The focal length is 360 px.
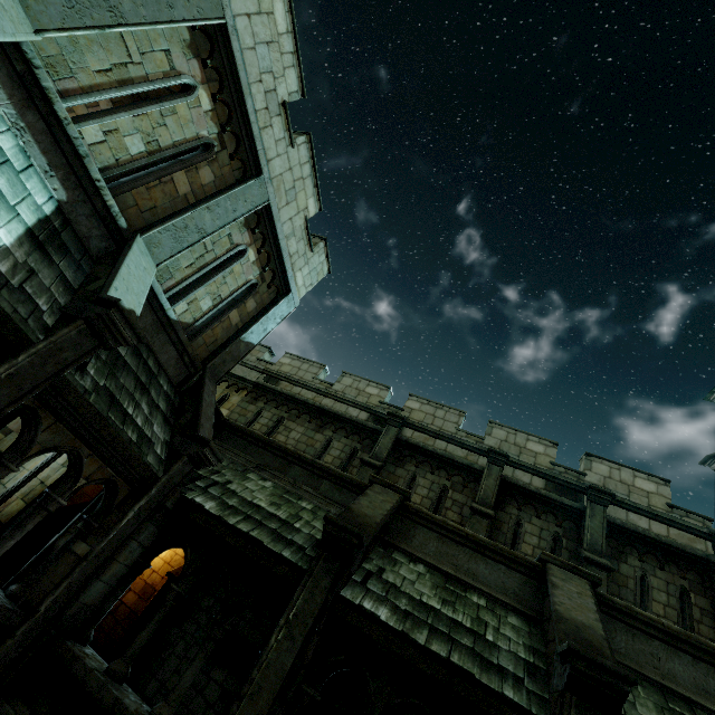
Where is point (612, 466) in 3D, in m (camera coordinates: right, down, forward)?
(7.88, 3.36, 11.04)

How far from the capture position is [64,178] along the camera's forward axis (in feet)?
17.1

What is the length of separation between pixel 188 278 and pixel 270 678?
6.92 m

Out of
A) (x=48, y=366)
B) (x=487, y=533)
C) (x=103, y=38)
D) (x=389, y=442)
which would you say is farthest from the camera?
(x=389, y=442)

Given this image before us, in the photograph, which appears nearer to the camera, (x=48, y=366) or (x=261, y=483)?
(x=48, y=366)

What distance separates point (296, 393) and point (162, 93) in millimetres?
9908

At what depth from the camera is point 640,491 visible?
34.2 ft

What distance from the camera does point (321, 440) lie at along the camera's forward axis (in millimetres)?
12852

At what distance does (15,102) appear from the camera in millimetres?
4566

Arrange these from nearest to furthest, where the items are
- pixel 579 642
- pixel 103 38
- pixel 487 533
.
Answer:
pixel 579 642
pixel 103 38
pixel 487 533

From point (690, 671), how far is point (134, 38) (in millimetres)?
13017

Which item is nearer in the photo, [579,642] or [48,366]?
[48,366]

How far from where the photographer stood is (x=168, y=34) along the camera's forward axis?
594 centimetres

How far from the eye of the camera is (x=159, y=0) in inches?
216

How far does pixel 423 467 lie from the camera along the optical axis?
1177cm

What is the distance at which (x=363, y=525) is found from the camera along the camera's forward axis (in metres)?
6.13

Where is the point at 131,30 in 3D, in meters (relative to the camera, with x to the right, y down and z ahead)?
(-3.47, -5.01, 5.48)

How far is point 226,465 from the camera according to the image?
8172 mm

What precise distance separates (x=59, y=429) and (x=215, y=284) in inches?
169

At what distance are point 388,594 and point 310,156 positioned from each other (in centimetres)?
1011

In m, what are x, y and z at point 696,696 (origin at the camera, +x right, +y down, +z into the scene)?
(4.99, 4.99, 5.26)

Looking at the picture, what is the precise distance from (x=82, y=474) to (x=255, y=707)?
400 centimetres

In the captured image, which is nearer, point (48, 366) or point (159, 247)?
point (48, 366)
